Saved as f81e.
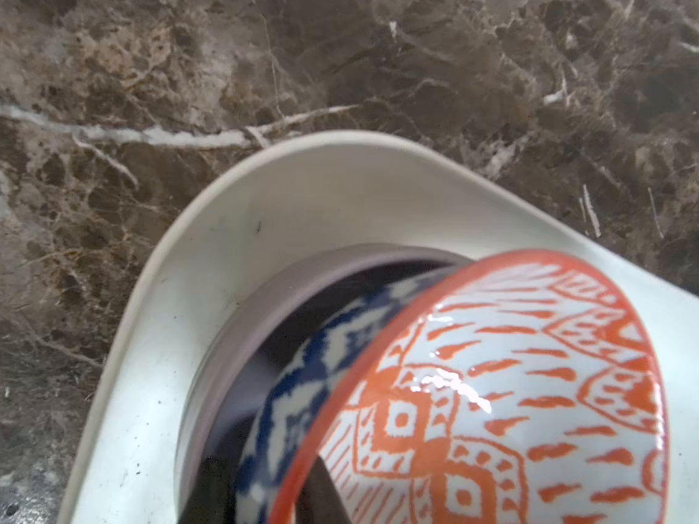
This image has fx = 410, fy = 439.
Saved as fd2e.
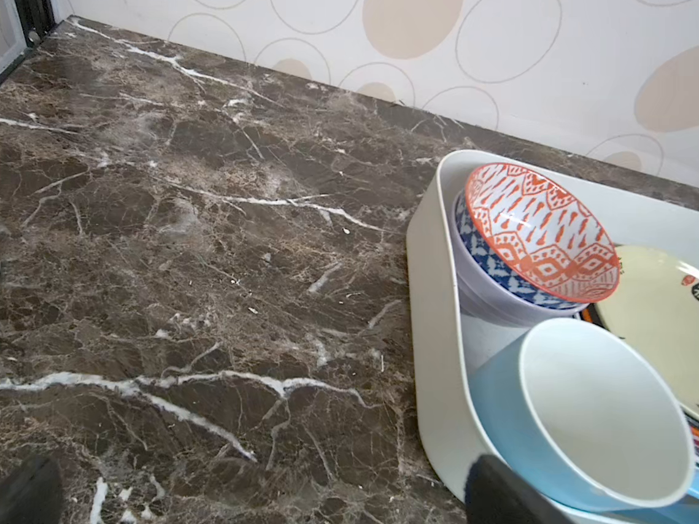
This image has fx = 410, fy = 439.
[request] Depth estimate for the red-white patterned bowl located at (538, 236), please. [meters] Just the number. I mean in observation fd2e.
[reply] 0.383
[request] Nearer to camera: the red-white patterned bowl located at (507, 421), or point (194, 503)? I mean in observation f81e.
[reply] point (194, 503)
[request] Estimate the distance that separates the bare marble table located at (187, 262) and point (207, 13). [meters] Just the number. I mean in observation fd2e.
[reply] 0.320
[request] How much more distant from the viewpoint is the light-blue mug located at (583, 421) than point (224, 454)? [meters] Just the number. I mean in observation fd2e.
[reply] 0.042
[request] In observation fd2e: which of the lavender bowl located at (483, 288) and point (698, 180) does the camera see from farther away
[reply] point (698, 180)
